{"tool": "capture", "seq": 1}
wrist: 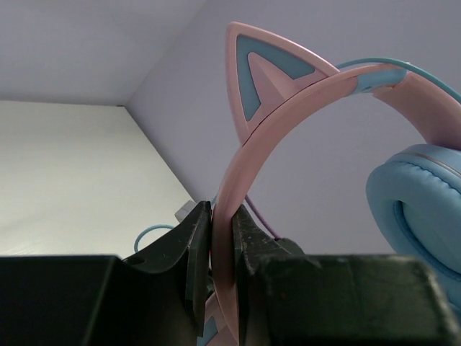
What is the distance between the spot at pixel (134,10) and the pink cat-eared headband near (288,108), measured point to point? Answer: 650 mm
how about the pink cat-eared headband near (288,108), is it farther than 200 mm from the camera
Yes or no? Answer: no
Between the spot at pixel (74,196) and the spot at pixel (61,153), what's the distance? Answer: 113 mm
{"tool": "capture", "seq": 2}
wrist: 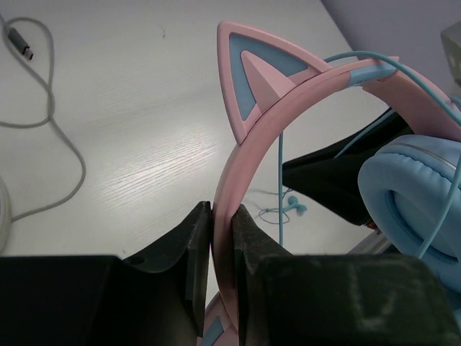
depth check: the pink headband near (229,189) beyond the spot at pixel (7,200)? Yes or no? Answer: no
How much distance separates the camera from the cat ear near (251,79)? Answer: 120 mm
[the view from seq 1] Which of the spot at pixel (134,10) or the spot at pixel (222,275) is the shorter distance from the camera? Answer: the spot at pixel (222,275)
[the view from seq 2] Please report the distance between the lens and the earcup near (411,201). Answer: 128 mm
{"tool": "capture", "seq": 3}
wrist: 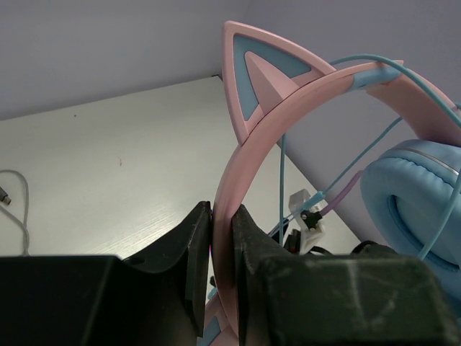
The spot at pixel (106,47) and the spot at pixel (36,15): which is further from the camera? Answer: the spot at pixel (106,47)
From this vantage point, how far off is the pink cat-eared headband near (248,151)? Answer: 120 mm
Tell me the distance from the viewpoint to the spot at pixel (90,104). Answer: 683 mm
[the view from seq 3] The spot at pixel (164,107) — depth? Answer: 776 mm
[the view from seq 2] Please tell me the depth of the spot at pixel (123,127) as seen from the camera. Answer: 429 mm
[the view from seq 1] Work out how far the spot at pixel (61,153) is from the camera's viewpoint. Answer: 600 mm
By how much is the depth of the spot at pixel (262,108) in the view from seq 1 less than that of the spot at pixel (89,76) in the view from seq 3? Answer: 513 mm
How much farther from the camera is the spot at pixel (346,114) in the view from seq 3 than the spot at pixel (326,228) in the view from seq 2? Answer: 198 mm
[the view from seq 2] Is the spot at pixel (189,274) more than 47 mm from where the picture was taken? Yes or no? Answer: yes
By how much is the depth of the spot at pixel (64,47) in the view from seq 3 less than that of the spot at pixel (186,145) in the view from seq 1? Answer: 298 mm
